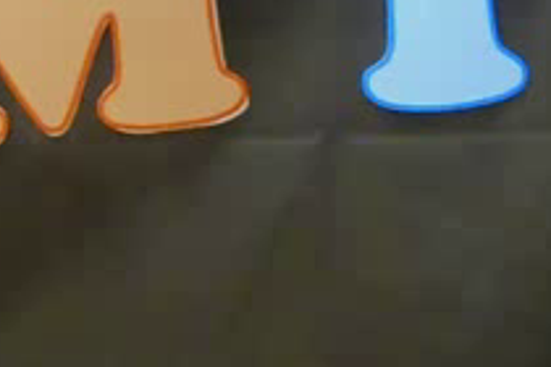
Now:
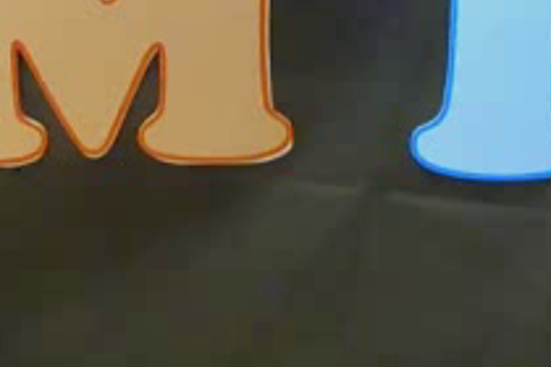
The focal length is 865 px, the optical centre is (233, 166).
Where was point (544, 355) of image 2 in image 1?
[525, 274]
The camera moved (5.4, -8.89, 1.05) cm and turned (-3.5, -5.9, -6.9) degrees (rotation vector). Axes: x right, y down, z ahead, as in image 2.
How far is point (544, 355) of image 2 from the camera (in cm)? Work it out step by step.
In image 1: (525, 274)
Lens distortion: too large to triangulate
Depth ≈ 72.4 cm
